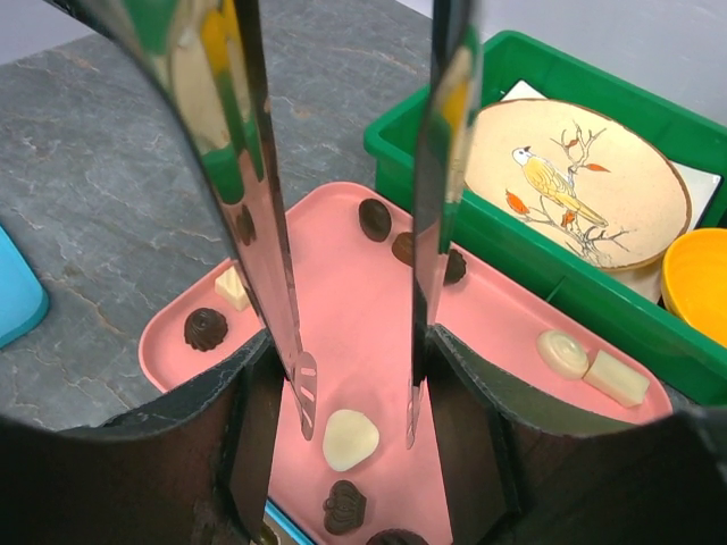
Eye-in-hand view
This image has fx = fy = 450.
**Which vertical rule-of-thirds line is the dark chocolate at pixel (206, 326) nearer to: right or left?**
Left.

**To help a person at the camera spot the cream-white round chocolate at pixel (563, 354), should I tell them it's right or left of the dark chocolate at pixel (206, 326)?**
Right.

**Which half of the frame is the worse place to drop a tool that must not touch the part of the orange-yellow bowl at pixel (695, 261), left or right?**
Right.

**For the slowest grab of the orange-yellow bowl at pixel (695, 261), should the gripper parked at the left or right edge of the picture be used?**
Left.

